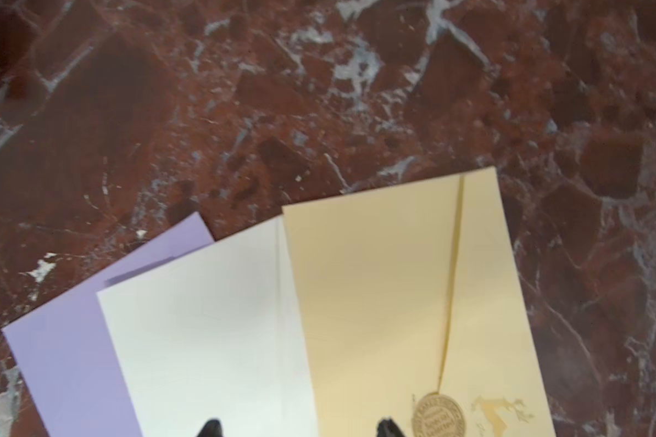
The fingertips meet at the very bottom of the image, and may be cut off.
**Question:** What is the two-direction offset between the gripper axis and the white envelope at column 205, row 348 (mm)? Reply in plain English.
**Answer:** It's 46 mm to the left and 43 mm down in the gripper's frame.

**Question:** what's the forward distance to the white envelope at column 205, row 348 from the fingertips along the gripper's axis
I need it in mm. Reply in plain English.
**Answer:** Still 73 mm.

